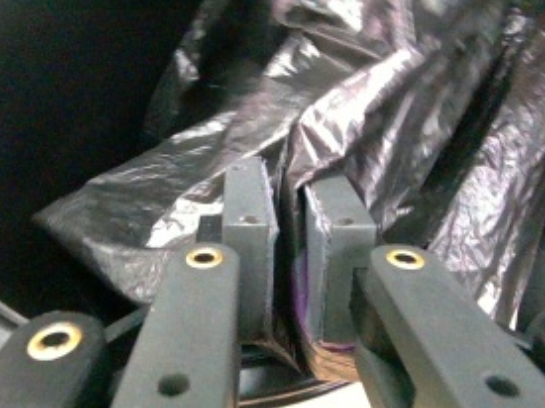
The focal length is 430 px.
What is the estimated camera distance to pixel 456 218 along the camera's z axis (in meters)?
0.138

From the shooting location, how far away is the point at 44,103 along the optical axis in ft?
0.779

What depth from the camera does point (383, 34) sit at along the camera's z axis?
145mm

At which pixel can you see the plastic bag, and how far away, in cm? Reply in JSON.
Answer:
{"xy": [385, 113], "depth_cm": 12.9}

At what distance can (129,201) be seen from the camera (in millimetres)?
155

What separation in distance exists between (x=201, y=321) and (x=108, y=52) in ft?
0.815

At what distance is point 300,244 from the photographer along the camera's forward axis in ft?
0.345

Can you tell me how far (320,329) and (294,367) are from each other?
0.017 meters

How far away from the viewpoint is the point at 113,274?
0.428 ft

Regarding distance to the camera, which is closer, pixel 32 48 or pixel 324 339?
pixel 324 339

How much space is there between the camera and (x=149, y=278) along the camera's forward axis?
0.413 feet

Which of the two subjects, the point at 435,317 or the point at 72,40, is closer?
the point at 435,317

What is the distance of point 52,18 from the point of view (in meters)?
0.226

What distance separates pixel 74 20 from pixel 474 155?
22.0cm

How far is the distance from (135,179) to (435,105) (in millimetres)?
109

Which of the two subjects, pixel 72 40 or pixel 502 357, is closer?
pixel 502 357

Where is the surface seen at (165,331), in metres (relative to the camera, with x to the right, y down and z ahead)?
(-0.015, 0.018, 0.060)

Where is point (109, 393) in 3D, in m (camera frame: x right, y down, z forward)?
(-0.024, 0.027, 0.061)
